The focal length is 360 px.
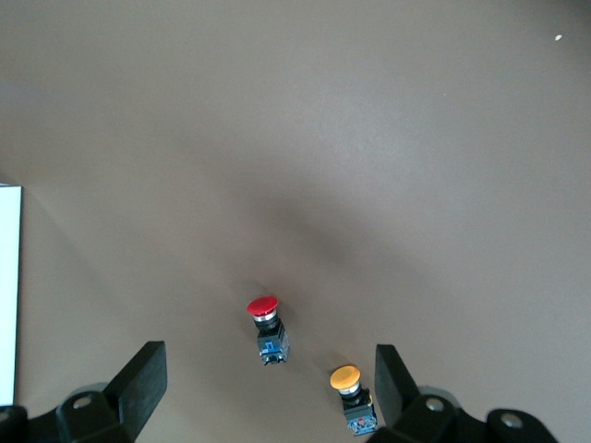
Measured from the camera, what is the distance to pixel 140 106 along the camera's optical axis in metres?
0.44

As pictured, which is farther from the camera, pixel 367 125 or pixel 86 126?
pixel 86 126

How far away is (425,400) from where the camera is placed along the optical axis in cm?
10.5

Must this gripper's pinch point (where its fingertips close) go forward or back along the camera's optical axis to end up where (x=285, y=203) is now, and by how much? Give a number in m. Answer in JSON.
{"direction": "forward", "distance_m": 0.274}

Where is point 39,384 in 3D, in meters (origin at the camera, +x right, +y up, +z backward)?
(-0.385, -0.241, -0.528)

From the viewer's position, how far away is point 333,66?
40.6 cm

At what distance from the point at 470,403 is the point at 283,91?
0.45m

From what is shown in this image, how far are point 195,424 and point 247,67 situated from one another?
19.05 inches

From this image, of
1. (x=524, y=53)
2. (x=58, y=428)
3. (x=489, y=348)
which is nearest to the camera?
(x=58, y=428)

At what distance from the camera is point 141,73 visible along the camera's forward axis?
43.5 centimetres

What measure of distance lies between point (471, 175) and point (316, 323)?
25.7cm

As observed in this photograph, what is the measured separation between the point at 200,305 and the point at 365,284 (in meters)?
0.22

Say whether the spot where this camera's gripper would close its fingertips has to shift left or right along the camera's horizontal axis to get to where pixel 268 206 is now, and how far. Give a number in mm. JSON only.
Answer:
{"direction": "left", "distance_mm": 26}

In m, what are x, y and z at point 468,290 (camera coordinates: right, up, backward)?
(0.205, -0.081, -0.426)

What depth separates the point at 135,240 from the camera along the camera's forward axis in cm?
47.1

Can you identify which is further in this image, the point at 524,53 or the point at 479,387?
the point at 479,387

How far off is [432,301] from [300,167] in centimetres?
22.8

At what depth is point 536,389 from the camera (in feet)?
1.43

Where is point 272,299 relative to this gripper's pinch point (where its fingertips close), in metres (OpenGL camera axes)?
(-0.020, -0.035, -0.278)

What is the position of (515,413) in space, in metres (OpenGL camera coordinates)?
(0.061, -0.054, -0.099)

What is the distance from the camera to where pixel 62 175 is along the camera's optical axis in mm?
470

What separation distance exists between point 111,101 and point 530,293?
0.56 m

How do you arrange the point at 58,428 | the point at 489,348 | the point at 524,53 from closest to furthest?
1. the point at 58,428
2. the point at 524,53
3. the point at 489,348

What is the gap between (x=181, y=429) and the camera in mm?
508

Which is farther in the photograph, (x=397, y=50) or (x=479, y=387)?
(x=479, y=387)

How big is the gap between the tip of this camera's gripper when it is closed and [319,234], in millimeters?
281

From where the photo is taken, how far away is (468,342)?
436 millimetres
